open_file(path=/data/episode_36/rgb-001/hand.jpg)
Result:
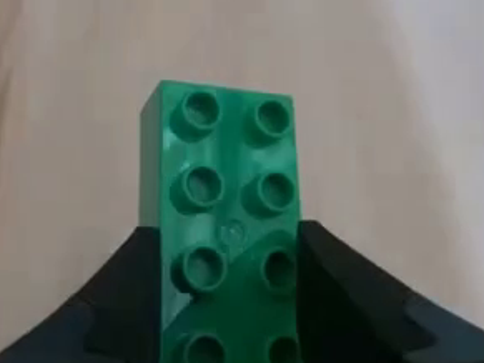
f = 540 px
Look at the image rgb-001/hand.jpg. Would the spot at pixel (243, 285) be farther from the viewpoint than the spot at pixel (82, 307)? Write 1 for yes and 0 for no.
1
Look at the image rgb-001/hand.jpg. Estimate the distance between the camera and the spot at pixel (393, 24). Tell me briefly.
Depth: 11.0 in.
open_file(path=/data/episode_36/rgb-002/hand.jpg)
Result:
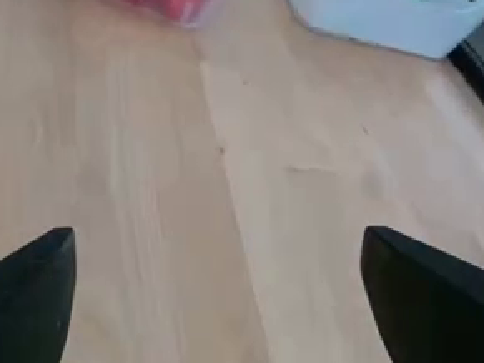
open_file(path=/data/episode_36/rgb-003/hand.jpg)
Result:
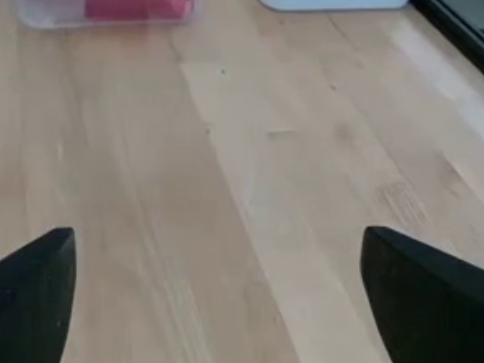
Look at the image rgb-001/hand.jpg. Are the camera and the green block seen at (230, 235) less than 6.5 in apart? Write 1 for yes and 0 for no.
1
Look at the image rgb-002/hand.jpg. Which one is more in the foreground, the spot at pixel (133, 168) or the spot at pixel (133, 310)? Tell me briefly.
The spot at pixel (133, 310) is closest.
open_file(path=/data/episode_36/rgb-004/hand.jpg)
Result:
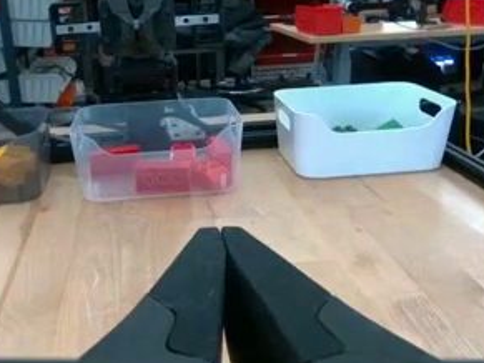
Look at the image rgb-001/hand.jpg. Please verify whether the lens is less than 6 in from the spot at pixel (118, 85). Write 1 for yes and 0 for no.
0
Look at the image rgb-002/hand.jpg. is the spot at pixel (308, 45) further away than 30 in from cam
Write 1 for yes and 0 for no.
0
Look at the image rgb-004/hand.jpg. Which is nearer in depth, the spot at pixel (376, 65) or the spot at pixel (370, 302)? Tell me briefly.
The spot at pixel (370, 302) is in front.
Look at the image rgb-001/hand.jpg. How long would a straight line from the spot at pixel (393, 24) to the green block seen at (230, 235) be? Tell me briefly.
It comes to 8.4 in.
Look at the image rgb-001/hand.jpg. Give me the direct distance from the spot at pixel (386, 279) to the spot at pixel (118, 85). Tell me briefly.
The distance is about 5.2 in.
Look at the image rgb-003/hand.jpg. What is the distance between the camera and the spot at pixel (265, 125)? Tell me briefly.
16.8 in, roughly.
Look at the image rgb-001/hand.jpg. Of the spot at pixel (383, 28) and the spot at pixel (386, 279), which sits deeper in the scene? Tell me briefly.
The spot at pixel (383, 28) is farther.
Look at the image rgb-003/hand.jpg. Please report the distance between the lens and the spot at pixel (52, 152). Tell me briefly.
Around 14.2 in.
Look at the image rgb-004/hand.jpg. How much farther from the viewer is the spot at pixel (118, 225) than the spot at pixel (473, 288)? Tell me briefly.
by 3.4 in
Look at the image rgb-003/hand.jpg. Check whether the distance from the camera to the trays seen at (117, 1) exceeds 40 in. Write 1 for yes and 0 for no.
0
